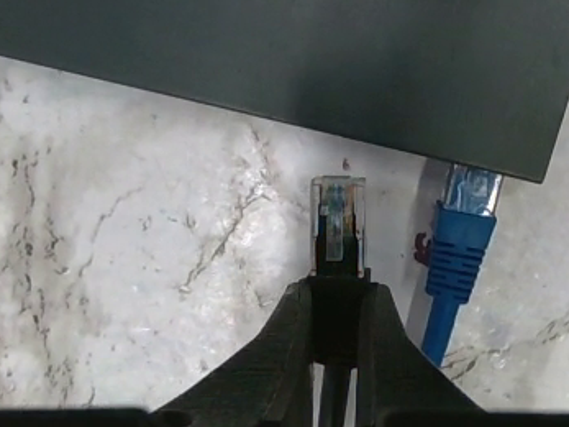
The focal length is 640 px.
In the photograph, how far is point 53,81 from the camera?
16.1 cm

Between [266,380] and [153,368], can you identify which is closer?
[266,380]

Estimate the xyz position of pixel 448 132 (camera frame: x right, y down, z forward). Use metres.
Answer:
(0.033, -0.016, 0.127)

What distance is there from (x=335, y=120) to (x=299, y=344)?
0.154 ft

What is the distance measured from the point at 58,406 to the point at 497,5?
6.03 inches

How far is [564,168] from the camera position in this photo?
0.490 feet

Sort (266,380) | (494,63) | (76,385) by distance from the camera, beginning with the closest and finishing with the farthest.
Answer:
(266,380), (494,63), (76,385)

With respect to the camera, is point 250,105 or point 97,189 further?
point 97,189

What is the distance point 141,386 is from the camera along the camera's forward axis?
18.0 centimetres

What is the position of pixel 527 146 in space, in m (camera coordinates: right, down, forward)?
(0.049, -0.014, 0.126)

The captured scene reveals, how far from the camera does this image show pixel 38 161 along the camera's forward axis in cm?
16.7

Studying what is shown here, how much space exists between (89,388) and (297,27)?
4.54 inches

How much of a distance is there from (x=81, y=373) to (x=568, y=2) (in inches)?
5.97

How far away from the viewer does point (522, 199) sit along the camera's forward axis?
153mm

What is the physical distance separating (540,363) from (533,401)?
0.038 ft

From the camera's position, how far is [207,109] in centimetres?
15.8

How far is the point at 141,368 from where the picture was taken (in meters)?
0.179

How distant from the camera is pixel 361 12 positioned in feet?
0.403

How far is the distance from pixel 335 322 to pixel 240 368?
42 mm

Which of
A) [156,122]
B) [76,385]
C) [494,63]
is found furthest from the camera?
[76,385]

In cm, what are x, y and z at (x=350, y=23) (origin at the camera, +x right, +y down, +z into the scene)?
(1.3, -3.7, 12.4)

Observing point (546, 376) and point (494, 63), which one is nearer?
point (494, 63)

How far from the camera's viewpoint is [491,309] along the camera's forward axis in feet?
0.529
